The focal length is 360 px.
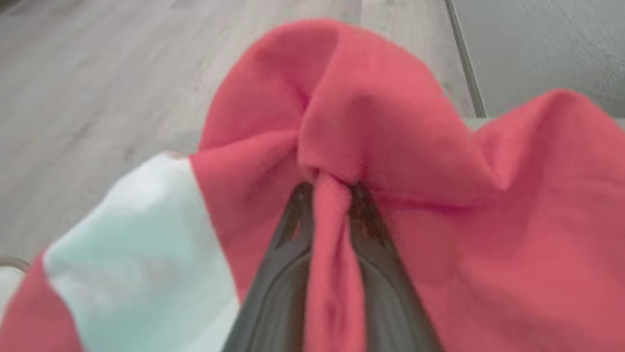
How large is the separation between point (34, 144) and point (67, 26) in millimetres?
700

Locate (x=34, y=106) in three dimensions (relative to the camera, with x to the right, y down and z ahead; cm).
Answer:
(-77.8, -19.6, 101.8)

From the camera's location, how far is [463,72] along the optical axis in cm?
94.5

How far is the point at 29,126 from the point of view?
3.147ft

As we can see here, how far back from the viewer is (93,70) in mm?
1116

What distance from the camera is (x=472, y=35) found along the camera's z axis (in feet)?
2.461

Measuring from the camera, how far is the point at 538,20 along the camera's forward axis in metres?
0.480

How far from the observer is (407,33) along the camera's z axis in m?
1.101

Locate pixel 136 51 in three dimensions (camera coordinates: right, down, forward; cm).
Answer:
(-56.7, -40.2, 116.9)

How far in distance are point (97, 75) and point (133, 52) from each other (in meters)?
0.136

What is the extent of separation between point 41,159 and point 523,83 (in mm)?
1014

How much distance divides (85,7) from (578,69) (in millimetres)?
1729

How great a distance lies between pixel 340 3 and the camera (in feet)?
4.206

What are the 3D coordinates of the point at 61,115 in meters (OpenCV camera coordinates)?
(-0.667, -0.161, 0.973)

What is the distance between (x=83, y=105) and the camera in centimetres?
99.6

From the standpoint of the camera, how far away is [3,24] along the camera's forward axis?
142.5 cm
